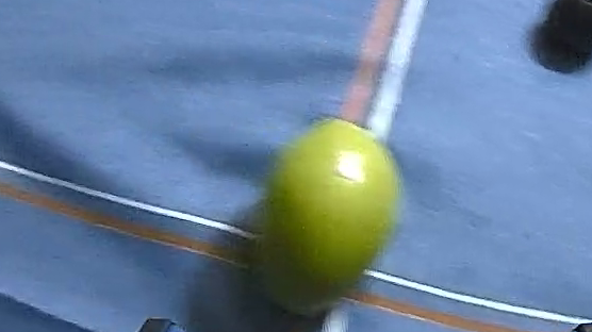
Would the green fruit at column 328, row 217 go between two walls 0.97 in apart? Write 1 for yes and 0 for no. 0
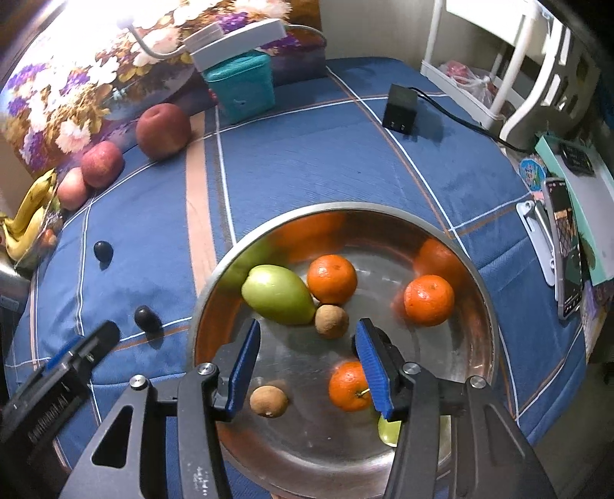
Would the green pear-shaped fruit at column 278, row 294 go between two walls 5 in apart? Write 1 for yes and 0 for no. 1
